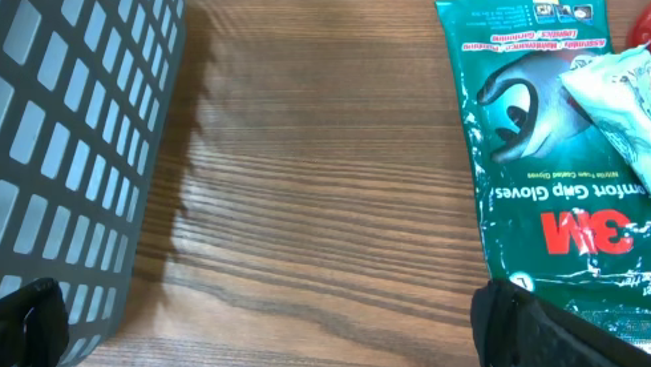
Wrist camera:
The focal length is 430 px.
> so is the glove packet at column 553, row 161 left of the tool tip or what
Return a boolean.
False
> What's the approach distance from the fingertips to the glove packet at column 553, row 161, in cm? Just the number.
21.5
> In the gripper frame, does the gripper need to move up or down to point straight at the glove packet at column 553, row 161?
down
